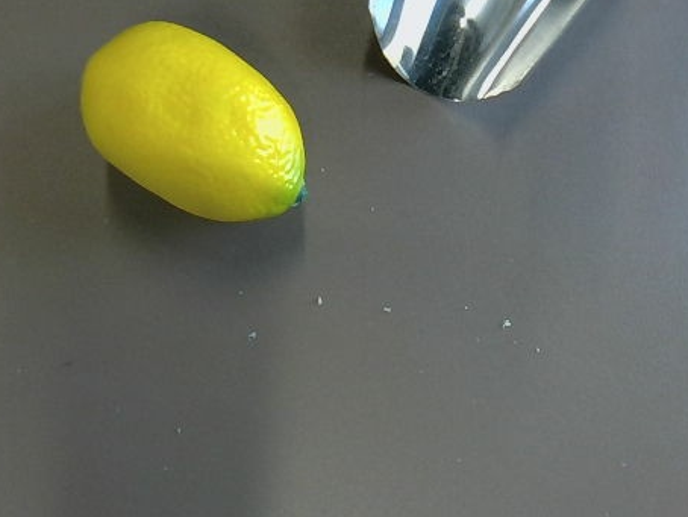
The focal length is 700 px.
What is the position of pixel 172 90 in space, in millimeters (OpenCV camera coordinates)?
(-59, -58, 247)

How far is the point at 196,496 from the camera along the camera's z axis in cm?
30.5

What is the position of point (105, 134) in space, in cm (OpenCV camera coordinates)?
(-8.5, -4.4, 25.7)

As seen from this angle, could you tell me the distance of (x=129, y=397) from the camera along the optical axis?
0.31 metres

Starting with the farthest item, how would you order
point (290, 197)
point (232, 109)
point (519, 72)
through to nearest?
point (519, 72)
point (290, 197)
point (232, 109)

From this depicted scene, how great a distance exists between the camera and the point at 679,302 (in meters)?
0.30

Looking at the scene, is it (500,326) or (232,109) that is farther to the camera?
(500,326)

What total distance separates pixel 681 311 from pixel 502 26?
0.14 m

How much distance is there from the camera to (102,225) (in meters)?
0.31

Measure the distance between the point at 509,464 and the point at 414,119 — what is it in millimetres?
157

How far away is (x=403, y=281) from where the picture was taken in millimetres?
305

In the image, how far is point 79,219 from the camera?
1.008 ft

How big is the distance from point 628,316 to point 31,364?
261 millimetres

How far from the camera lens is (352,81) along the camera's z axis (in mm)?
306

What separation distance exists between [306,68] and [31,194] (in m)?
0.13

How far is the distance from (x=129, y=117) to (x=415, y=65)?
0.391ft

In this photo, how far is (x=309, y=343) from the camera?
1.001ft

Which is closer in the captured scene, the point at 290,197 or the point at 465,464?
the point at 290,197

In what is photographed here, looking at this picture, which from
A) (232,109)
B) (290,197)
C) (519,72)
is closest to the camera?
(232,109)

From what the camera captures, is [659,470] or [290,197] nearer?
[290,197]

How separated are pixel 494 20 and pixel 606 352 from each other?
0.489ft

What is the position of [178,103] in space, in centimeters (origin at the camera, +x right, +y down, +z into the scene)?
(-5.7, -5.3, 24.7)

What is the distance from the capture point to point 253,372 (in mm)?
305
